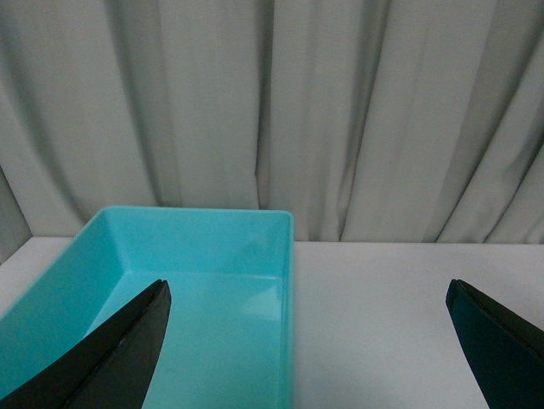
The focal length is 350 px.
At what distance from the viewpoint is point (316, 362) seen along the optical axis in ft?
1.203

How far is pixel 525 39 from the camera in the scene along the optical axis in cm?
38.9

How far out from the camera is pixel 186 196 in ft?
1.636

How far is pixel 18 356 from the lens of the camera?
300 mm

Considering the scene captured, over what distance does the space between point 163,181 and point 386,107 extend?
317mm

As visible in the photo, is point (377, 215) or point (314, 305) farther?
point (377, 215)

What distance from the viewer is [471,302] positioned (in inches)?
3.54

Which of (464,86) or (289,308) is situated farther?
(464,86)

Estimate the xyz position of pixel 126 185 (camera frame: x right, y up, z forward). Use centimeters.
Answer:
(-20.5, 2.7, 48.4)

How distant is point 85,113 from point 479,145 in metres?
0.512

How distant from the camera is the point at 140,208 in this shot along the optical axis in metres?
0.430

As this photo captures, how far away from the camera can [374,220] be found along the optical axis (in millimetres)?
516

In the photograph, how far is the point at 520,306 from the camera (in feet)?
1.425

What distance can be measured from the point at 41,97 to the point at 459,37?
494 millimetres

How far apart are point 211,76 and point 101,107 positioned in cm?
14.2

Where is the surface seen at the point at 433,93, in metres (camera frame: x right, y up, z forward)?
(0.187, 0.128, 0.399)

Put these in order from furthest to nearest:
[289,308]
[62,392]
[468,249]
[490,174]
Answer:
[468,249] → [490,174] → [289,308] → [62,392]
